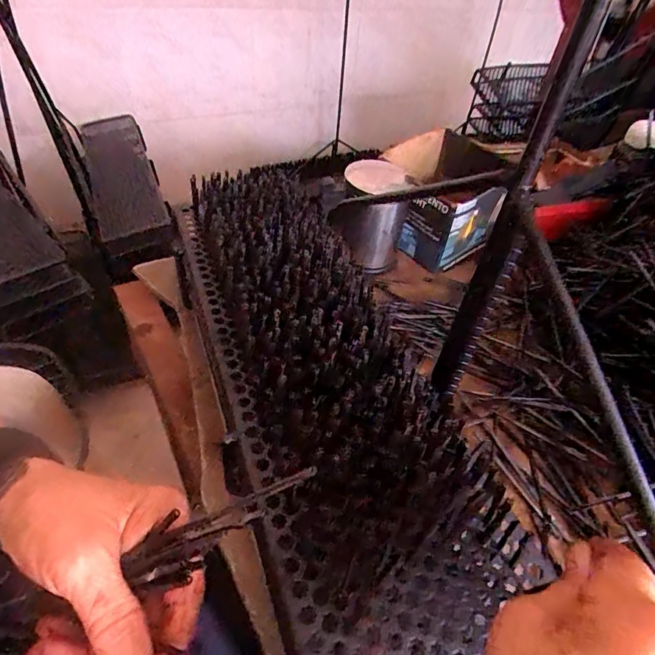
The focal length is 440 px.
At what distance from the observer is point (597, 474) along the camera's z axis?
0.36 metres

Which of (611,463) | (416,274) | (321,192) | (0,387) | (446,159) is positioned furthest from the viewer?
(446,159)

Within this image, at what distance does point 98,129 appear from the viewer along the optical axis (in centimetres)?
122.1

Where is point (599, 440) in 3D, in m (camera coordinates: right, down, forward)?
(0.234, 0.097, 0.375)

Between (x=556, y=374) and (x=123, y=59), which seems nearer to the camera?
(x=556, y=374)

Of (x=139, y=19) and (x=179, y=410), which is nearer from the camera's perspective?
(x=179, y=410)

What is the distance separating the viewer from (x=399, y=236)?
57.5 cm

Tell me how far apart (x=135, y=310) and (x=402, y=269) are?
0.32m

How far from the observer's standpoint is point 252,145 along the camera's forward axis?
162.4 centimetres

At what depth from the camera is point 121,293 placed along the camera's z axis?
48.0 centimetres

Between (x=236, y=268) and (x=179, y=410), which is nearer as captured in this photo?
(x=236, y=268)

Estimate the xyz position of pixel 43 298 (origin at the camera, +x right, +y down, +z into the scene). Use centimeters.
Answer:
(-51.0, -5.2, 78.3)

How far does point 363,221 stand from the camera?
507 millimetres

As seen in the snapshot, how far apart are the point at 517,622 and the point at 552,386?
12.17 inches

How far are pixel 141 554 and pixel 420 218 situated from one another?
0.46m

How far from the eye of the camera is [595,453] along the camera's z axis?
37.0 centimetres

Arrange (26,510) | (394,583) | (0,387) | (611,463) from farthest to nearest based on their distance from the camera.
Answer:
(611,463)
(0,387)
(394,583)
(26,510)

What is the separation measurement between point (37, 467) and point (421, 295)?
0.43m

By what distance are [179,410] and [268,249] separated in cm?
16.5

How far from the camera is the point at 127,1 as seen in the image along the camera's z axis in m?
1.17

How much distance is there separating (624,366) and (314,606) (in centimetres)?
38.3

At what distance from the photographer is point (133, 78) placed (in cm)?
128.6

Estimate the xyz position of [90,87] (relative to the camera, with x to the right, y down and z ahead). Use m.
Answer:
(-0.688, -0.697, 1.265)
